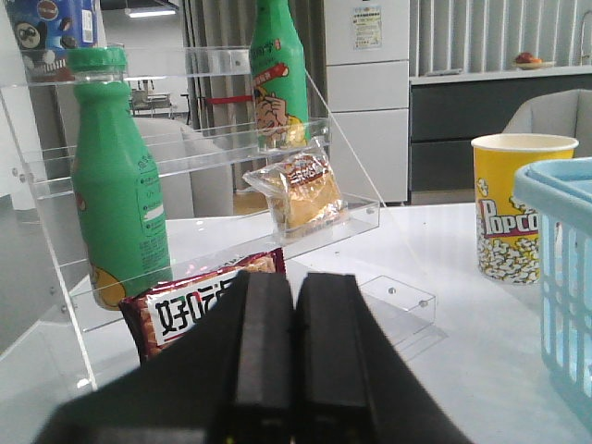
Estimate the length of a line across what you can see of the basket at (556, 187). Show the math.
Actual span ≈ 19.6 cm
Opposite edges: (553, 160), (553, 384)
Span in the image = 384 - 160 = 224 px
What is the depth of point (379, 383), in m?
0.075
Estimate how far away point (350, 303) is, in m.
0.099
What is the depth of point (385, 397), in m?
0.072
